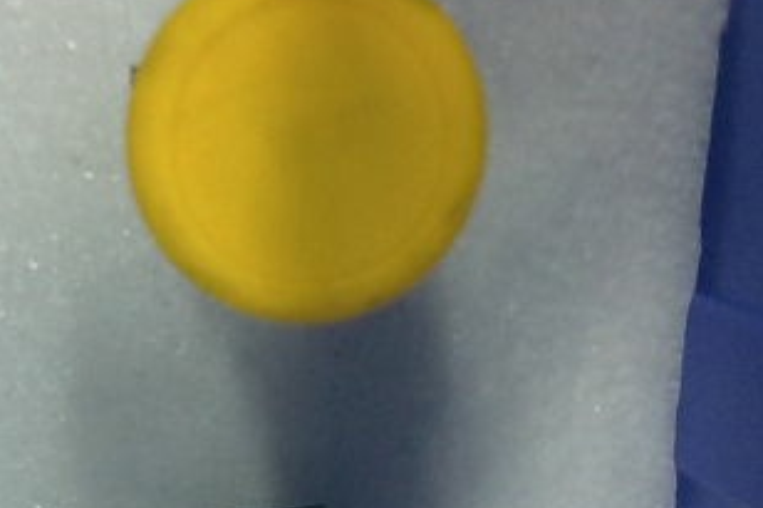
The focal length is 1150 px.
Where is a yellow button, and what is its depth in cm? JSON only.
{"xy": [305, 115], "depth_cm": 11.8}
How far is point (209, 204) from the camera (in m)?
0.12
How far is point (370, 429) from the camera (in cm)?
20.8
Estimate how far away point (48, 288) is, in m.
0.20
